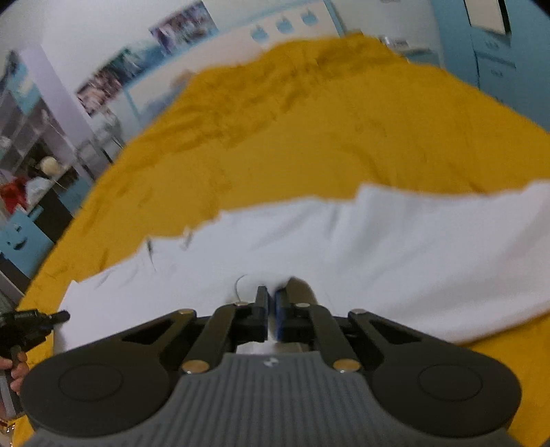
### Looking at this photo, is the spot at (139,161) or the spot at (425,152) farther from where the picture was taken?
the spot at (139,161)

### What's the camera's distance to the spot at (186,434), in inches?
1.4 inches

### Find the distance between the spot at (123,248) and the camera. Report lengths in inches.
20.2 inches

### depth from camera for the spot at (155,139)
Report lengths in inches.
42.3 inches

